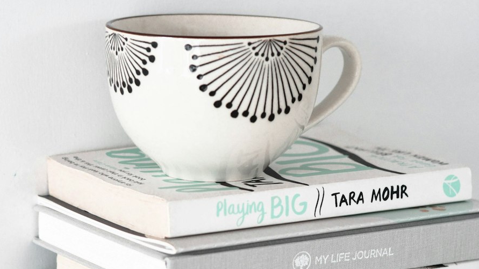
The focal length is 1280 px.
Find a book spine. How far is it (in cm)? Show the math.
Position in the image: (319, 201)
Endpoints: (170, 220), (469, 183)
Size in pixels = sqrt((469 - 170)^2 + (220 - 183)^2) = 301 px
Actual size: about 16.4 cm
Depth = focal length * actual size / size in pixels = 1280 * 16.4 / 301 = 69.7 cm
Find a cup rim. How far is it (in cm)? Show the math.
Position in the image: (215, 15)
Endpoints: (106, 23), (321, 28)
Size in pixels = sqrt((321 - 106)^2 + (28 - 23)^2) = 215 px
Actual size: about 12.1 cm
Depth = focal length * actual size / size in pixels = 1280 * 12.1 / 215 = 72.0 cm
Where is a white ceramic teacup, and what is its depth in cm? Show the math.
Position in the image: (220, 89)
Endpoints: (110, 91), (355, 85)
Size in pixels = sqrt((355 - 110)^2 + (91 - 85)^2) = 245 px
Actual size: about 13.2 cm
Depth = focal length * actual size / size in pixels = 1280 * 13.2 / 245 = 69.0 cm
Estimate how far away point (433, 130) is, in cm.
89.6
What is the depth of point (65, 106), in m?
0.756
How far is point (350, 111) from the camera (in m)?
0.860
